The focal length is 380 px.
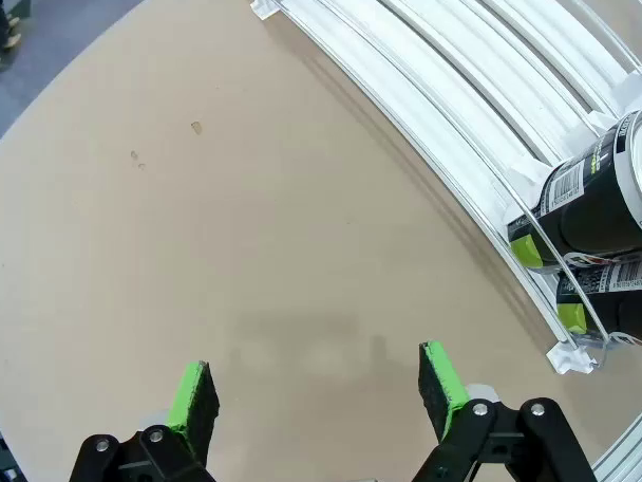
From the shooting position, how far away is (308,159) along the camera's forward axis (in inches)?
10.43

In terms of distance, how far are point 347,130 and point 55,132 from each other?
11.07 inches

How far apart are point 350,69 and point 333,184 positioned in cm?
9.0

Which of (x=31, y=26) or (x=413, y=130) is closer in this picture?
(x=413, y=130)

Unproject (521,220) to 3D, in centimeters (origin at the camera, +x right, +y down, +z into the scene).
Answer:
(11.9, -1.3, 20.7)

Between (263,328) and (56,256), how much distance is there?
0.199 meters

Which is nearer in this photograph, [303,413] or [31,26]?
[303,413]

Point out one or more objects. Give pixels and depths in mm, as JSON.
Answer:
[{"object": "bare table", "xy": [250, 220], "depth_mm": 262}, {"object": "white rack", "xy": [453, 104], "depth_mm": 254}, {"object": "black can", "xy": [609, 199], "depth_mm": 115}]

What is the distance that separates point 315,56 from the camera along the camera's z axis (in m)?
0.278

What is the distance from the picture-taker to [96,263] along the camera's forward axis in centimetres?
27.2

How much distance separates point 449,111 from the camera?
25.3cm

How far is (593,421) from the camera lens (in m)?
0.213

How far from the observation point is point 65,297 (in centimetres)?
27.2

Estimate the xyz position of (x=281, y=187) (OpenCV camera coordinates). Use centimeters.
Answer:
(-2.8, -3.7, 26.4)

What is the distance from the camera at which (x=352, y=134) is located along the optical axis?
0.265m

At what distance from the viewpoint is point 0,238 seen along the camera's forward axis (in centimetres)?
29.2

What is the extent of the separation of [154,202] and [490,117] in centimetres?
25.7
